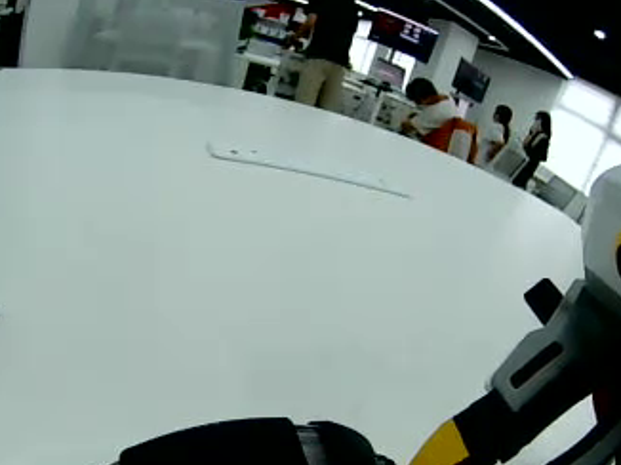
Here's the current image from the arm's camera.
the depth at point x=4, y=229, in centimeters?
21.8
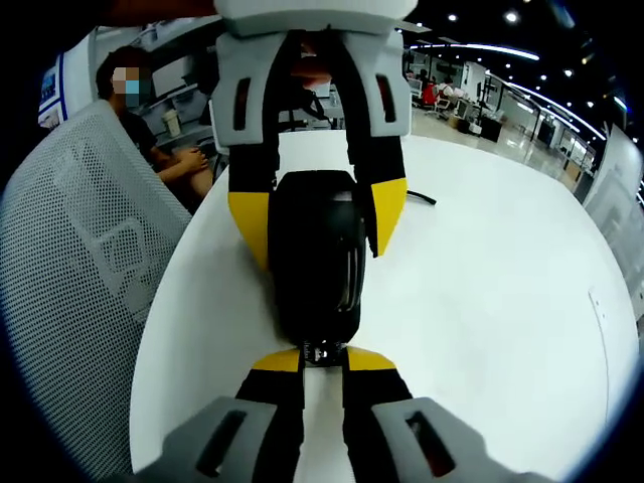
the depth at point x=391, y=230, in centimeters?
11.8
